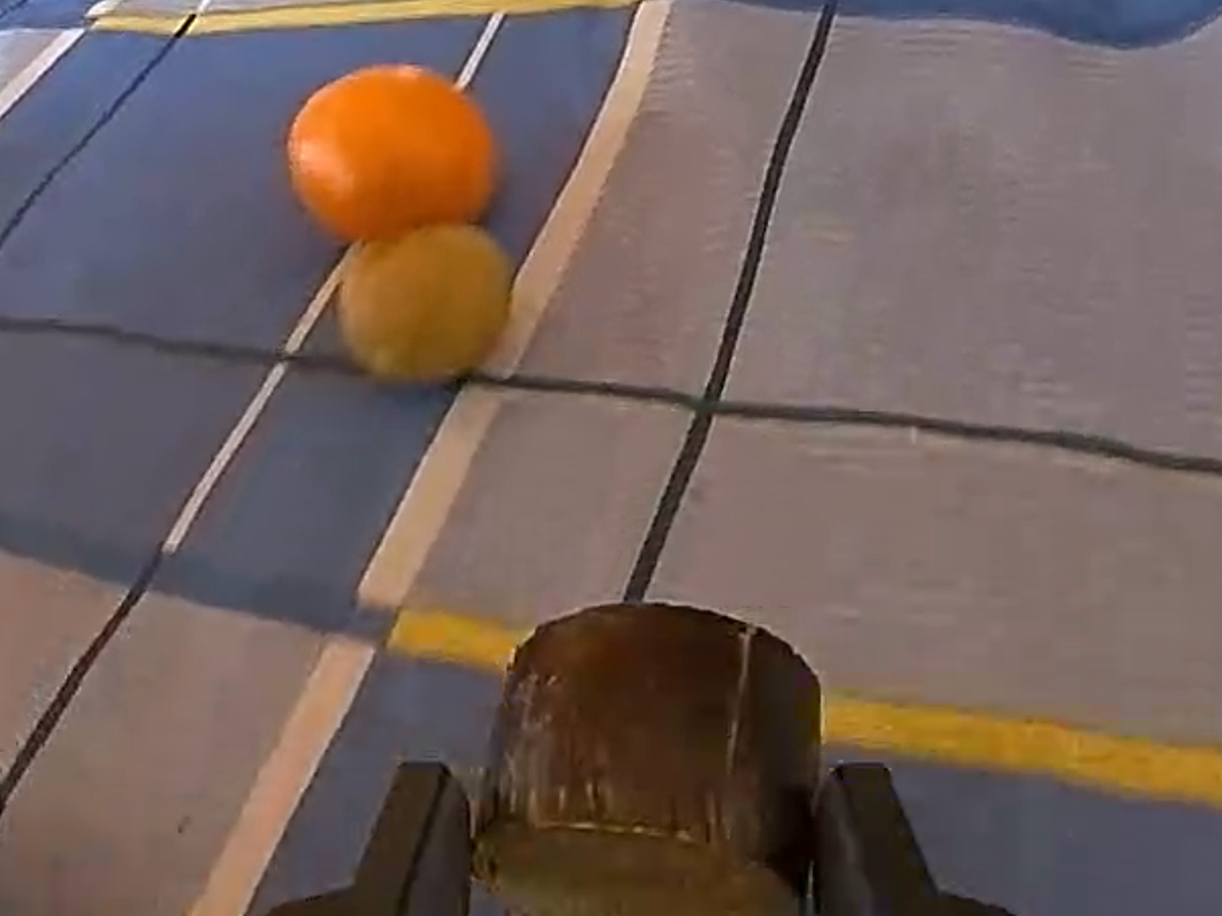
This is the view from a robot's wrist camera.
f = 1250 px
The small greenish fruit at (426,302) — how wide is it in reality?
A: 0.054 meters
B: 0.028 meters
C: 0.106 meters
D: 0.014 meters
B
Between the dark brown cut chunk at (651,793) and the small greenish fruit at (426,302), which is nearer the lens?
A: the dark brown cut chunk
B: the small greenish fruit
A
